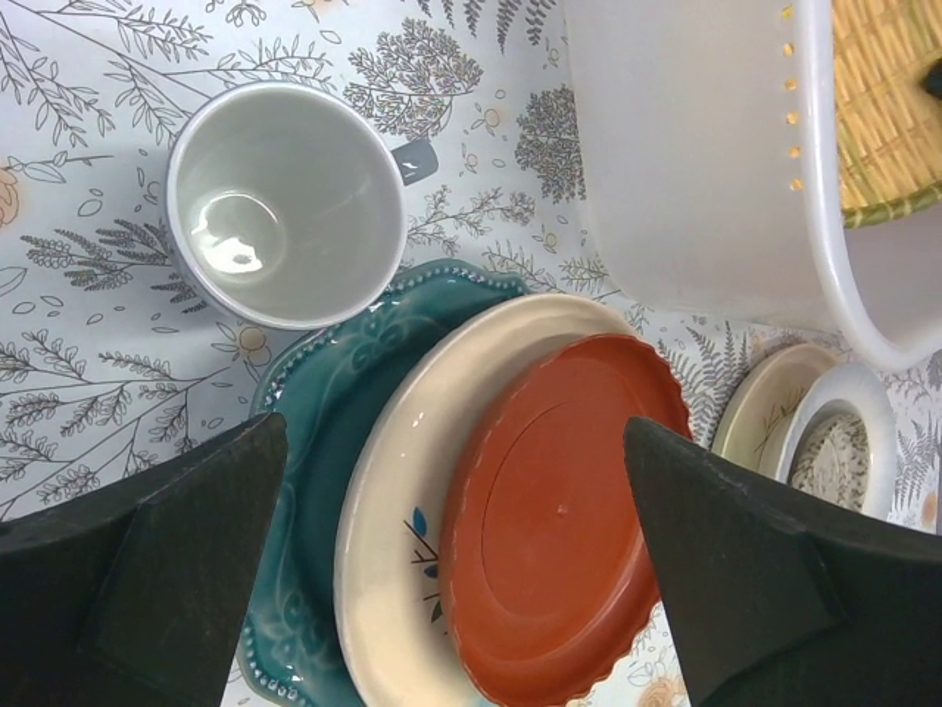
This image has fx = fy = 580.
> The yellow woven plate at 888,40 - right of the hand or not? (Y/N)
Y.
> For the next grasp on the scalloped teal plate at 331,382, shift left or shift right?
Left.
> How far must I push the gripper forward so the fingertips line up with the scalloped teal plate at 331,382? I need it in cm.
4.8 centimetres.
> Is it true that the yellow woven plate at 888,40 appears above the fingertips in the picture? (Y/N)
Y.
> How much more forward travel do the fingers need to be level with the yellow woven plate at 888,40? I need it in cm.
20.5 centimetres.
